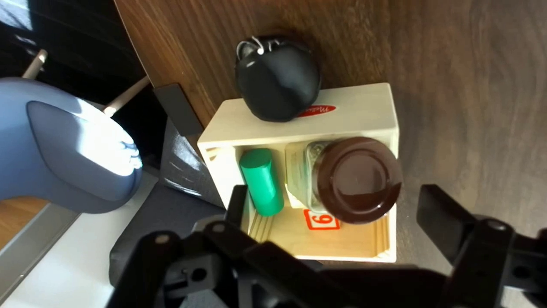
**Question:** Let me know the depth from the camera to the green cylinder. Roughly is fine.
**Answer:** 276 millimetres

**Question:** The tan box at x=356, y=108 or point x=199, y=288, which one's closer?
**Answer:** point x=199, y=288

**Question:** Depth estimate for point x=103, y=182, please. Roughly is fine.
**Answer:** 1431 millimetres

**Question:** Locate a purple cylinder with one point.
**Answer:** no purple cylinder in view

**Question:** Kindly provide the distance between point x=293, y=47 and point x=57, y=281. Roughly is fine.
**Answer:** 1630 millimetres

